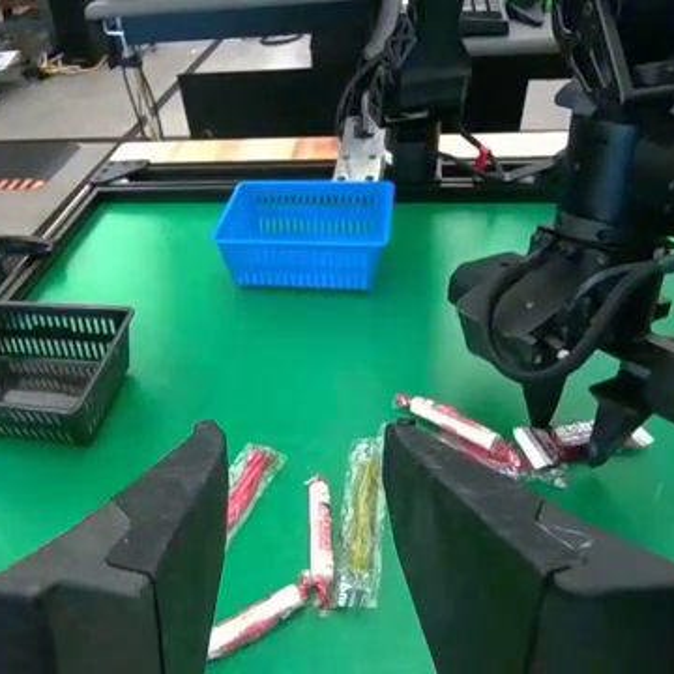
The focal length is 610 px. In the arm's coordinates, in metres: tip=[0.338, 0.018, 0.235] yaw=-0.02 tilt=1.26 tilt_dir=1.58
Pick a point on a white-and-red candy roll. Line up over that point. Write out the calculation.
White-and-red candy roll: at (319, 489)
Where the gripper would land: below the image
Error right in the image ≈ 0.010 m
Error up in the image ≈ 0.165 m
Image right, in the arm's axes = (cos(yaw), sin(yaw)) = (cos(-0.02), sin(-0.02)) = (1.000, -0.020)
Image up, in the arm's axes = (-sin(yaw), cos(yaw)) = (0.020, 1.000)
Move = error right * image right + error up * image up = 0.010 * (1.000, -0.020) + 0.165 * (0.020, 1.000) = (0.013, 0.165) m
Goal = tip + move = (0.338, 0.018) + (0.013, 0.165) = (0.351, 0.183) m
Length of the move = sqrt(0.013^2 + 0.165^2) = 0.166 m
Lined up to begin with (within 0.02 m)? 0.166 >= 0.02, so no
